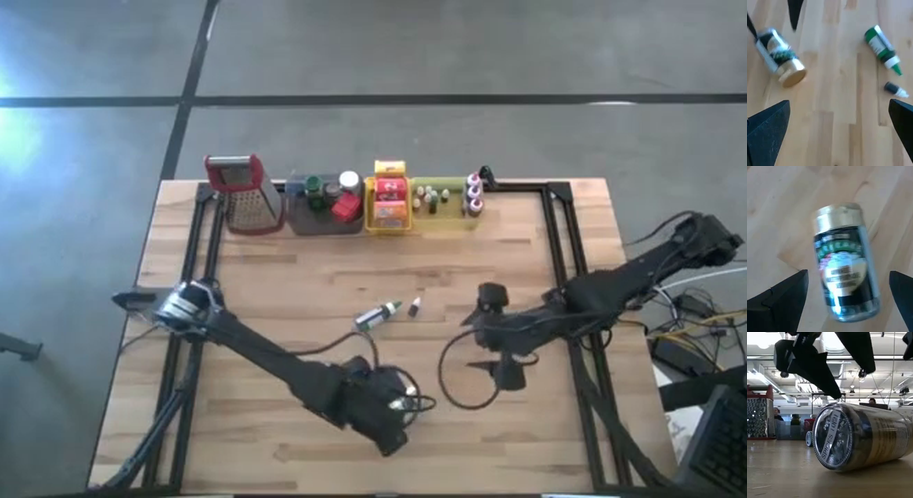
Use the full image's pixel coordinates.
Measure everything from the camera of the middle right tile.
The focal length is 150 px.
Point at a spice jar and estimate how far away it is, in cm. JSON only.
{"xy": [843, 260], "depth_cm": 13.6}
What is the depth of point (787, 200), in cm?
19.1
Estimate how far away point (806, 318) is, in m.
0.18
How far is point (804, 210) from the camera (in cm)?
19.4
